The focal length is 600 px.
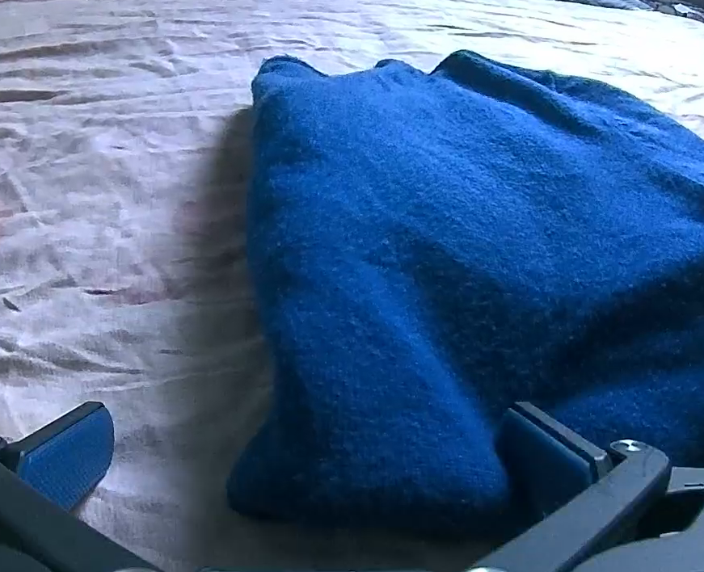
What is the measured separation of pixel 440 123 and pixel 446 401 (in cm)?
14.0

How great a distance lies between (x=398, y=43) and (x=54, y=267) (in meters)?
0.341

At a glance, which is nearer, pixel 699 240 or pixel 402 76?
pixel 699 240

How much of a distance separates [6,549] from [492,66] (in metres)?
0.303

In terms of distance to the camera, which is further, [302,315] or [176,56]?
[176,56]

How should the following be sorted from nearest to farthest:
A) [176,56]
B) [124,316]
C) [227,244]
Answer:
[124,316] → [227,244] → [176,56]

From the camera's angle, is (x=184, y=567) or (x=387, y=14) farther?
(x=387, y=14)

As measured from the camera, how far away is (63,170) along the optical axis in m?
0.251

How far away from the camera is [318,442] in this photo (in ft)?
0.382

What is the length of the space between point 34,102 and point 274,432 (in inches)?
11.91

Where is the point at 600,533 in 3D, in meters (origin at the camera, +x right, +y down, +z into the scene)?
(0.034, 0.034, 0.072)

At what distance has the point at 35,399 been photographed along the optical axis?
0.488 feet

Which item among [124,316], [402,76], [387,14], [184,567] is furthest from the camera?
[387,14]

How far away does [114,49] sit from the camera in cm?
39.9

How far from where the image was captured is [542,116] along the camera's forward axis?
0.846ft

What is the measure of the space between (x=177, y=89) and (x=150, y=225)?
5.96 inches

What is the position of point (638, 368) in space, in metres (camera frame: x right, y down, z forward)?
(0.081, 0.024, 0.155)

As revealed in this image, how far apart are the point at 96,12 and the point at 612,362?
0.543m

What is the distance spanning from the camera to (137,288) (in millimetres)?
191

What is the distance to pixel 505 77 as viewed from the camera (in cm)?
28.4

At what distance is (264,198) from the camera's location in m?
0.174

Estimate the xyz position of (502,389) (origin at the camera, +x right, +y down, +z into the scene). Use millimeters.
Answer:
(39, 26, 149)

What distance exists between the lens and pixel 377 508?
0.382 ft
